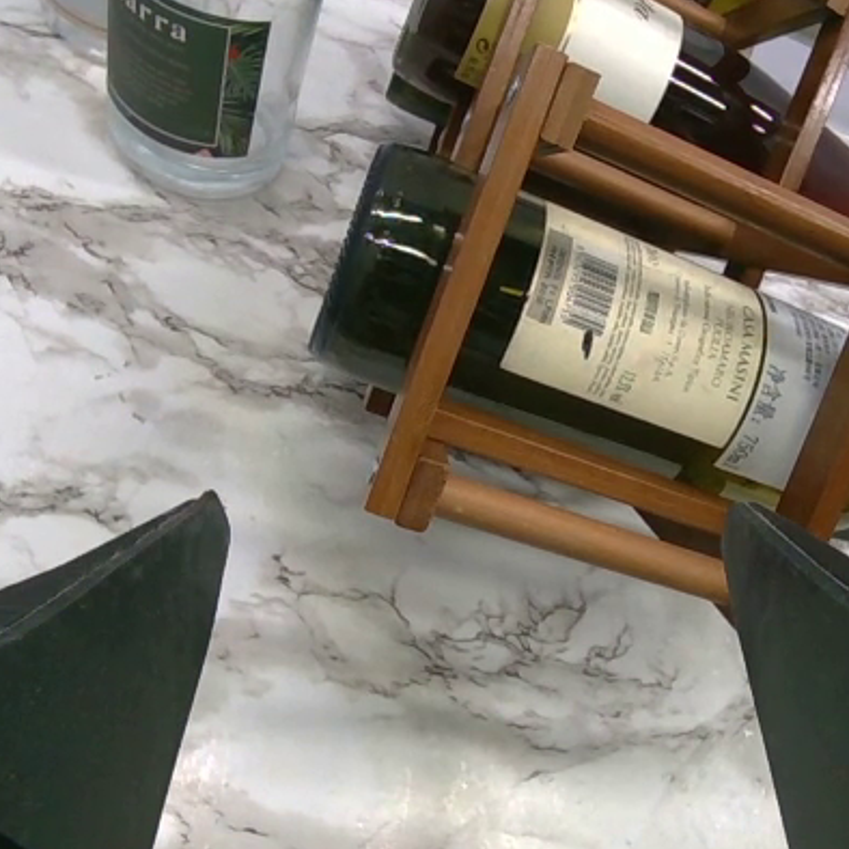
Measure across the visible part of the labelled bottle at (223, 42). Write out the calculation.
Actual size ≈ 9.0 cm
Opposite edges: (108, 42), (311, 42)
Apparent size = 311 − 108 = 203 px
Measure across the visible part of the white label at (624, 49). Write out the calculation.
Actual size ≈ 4.6 cm
Opposite edges: (568, 21), (671, 72)
Apparent size = √((671 − 568)² + (72 − 21)²) = 115 px
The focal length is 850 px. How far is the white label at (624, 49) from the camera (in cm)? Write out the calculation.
Depth = focal length × actual size ÷ apparent size = 850 × 4.6 ÷ 115 = 34.0 cm
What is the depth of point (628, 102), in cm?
34.4
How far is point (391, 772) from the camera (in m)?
0.337
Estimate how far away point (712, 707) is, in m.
0.409
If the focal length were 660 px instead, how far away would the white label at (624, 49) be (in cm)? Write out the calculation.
Depth = focal length × actual size ÷ apparent size = 660 × 4.6 ÷ 115 = 26.4 cm
